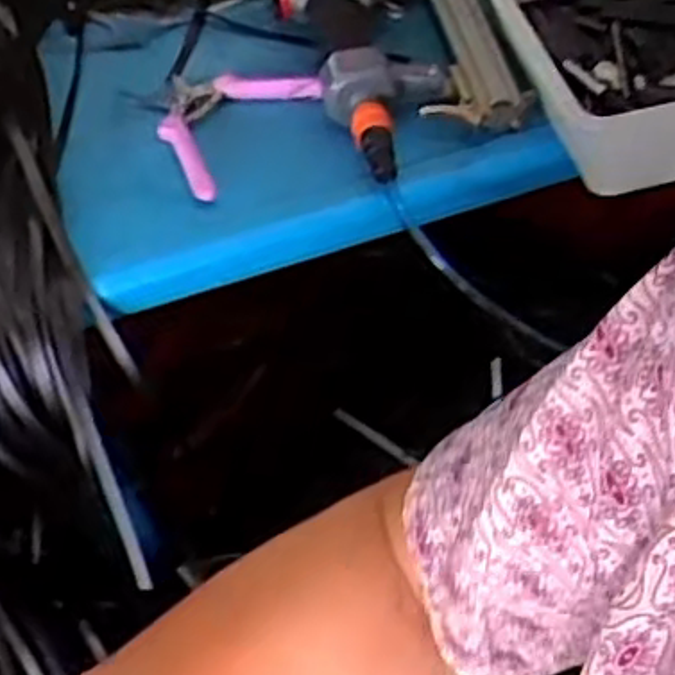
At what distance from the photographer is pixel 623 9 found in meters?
0.809

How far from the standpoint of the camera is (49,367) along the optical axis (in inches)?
28.22

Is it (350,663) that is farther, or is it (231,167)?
(231,167)

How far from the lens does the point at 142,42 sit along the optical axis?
0.883 meters

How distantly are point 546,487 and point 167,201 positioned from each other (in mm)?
464

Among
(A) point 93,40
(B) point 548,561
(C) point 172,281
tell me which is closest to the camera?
(B) point 548,561

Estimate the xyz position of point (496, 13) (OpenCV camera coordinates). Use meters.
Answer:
(0.123, -0.251, 0.792)

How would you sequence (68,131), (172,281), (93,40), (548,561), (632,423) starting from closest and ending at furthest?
1. (632,423)
2. (548,561)
3. (172,281)
4. (68,131)
5. (93,40)

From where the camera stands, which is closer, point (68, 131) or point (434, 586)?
point (434, 586)

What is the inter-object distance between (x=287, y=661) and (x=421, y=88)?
47.6 cm

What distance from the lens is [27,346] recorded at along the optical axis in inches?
28.13

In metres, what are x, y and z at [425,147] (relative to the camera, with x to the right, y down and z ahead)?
(0.062, -0.134, 0.727)

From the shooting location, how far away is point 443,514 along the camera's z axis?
389mm

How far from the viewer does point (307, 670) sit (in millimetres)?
402

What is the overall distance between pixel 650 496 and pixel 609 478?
1.3 centimetres

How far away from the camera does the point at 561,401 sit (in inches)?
12.65

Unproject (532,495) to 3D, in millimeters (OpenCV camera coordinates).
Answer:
(64, 52, 338)

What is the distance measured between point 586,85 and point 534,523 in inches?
18.78

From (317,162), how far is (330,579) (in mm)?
406

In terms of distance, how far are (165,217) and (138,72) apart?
187 millimetres

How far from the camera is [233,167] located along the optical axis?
74.5 centimetres

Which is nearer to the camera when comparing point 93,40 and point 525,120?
point 525,120

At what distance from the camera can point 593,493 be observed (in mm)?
319
